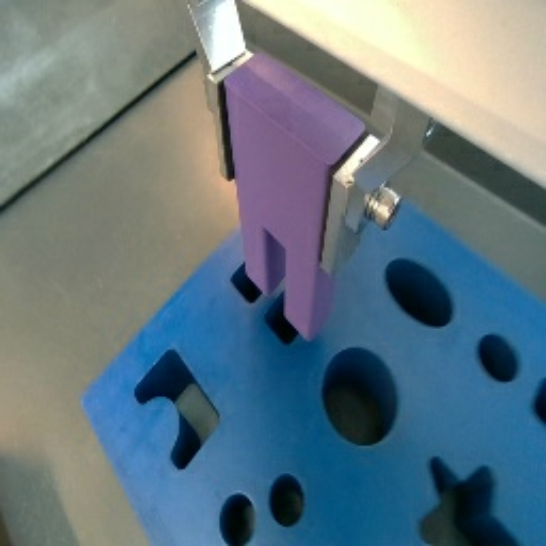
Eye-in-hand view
Question: Distance of the surface at <237, 171> from the lens?
Answer: approx. 14.8 centimetres

Question: Give me the direct distance from the surface at <190, 242> to the surface at <406, 73>.
Answer: approx. 25.5 centimetres

Question: Depth to the surface at <190, 242>, please.
Answer: approx. 30.6 centimetres

Question: is the surface at <378, 156> behind the surface at <470, 73> depth-wise
Answer: yes

